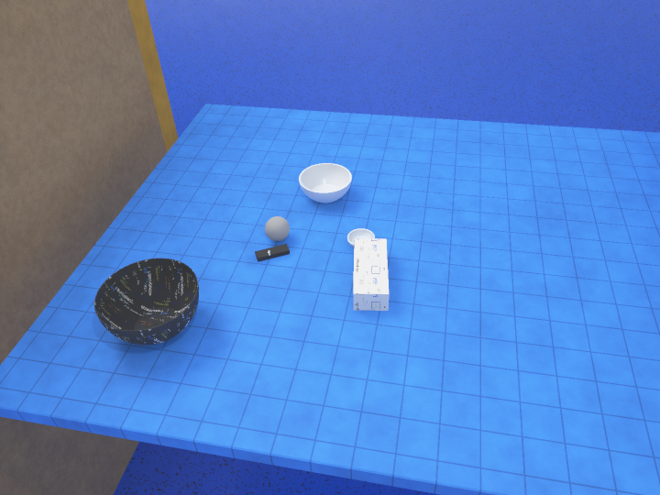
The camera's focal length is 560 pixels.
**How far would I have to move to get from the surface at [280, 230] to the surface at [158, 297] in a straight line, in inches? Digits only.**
9.8

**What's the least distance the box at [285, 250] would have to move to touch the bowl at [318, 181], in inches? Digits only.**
5.1

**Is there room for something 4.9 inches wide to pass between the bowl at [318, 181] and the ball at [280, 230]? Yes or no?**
no

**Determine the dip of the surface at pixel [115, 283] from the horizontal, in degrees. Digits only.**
80

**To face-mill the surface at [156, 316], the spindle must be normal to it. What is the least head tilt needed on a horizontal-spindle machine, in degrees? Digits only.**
90

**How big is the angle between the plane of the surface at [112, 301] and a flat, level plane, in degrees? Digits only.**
67

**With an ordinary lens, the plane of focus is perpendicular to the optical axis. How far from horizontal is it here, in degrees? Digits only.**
49

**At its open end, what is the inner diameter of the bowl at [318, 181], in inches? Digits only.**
4.1

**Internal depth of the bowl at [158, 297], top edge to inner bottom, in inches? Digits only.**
3.0

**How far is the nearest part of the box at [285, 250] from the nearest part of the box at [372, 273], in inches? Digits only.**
4.7

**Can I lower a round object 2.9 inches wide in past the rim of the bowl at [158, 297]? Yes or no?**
yes

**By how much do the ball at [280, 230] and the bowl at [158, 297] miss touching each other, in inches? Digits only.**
7.3

